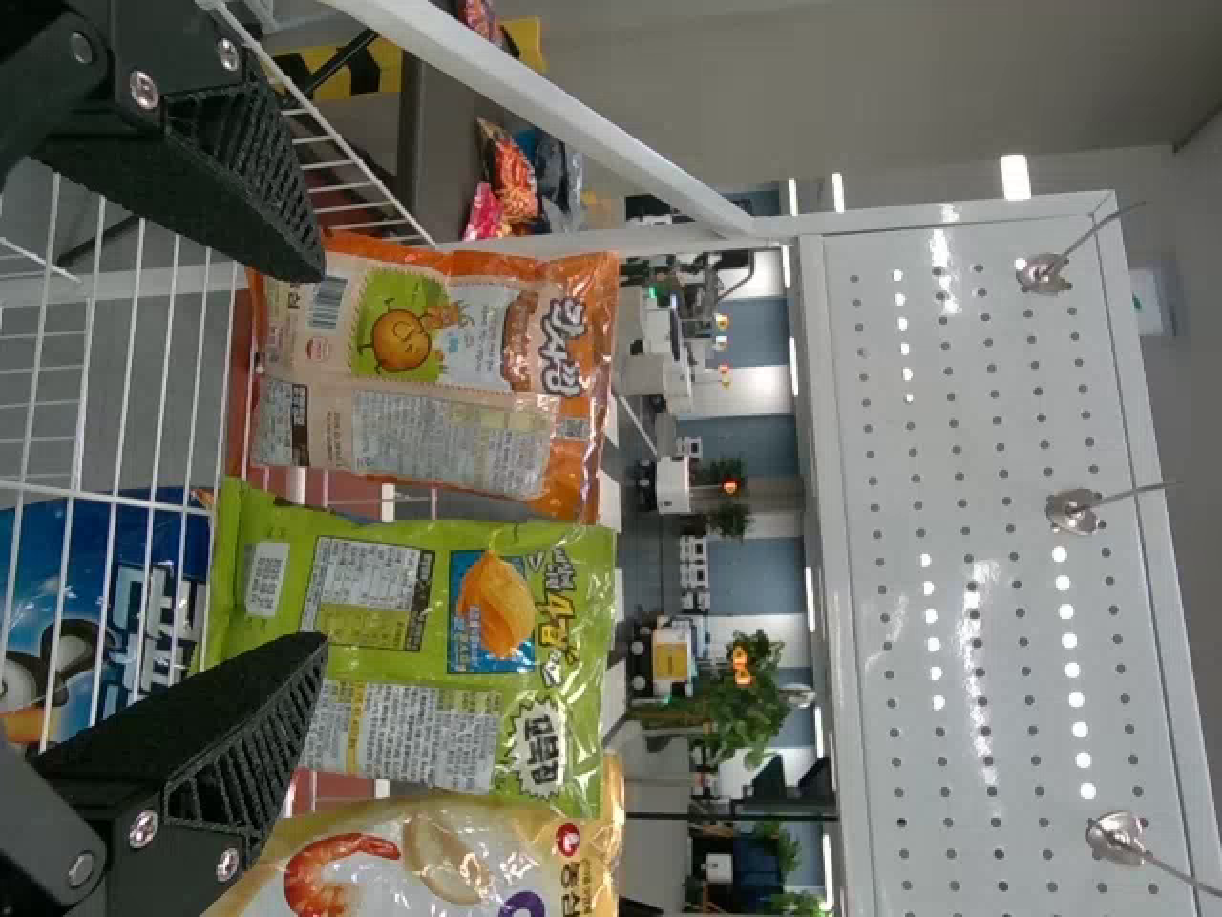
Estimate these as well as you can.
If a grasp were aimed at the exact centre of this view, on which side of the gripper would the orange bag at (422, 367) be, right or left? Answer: Left.
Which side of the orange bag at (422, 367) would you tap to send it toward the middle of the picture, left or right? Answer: Left.
